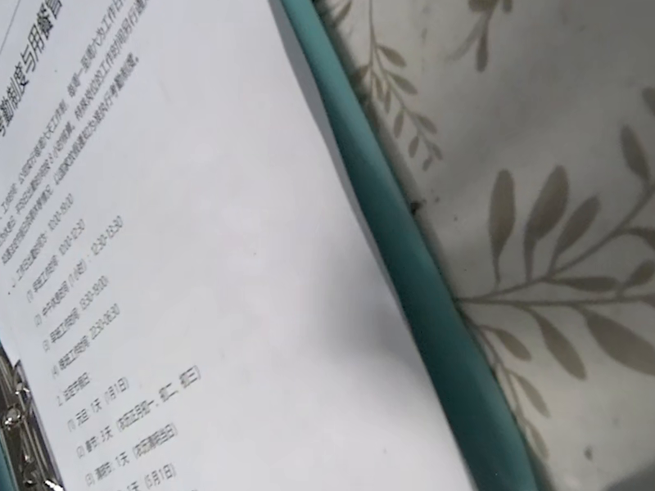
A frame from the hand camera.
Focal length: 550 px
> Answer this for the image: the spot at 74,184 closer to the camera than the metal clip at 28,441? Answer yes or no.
yes
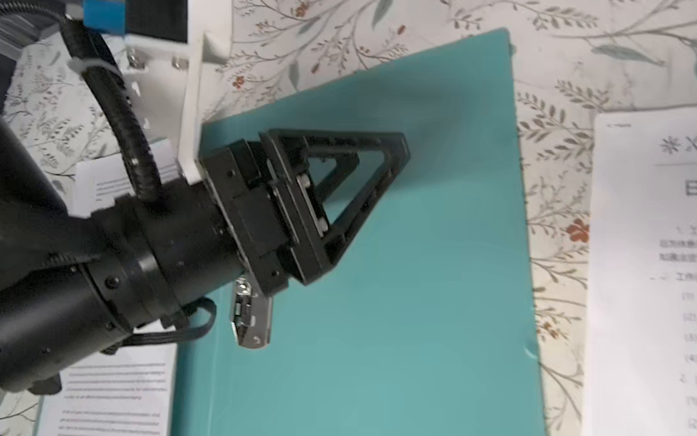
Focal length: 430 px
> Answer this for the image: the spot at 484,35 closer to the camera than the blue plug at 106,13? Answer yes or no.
no
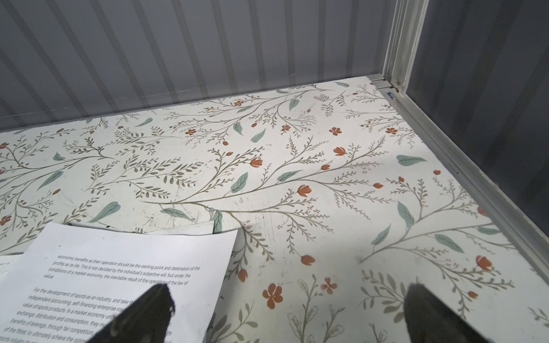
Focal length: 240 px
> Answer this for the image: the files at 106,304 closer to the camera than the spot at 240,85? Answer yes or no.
yes
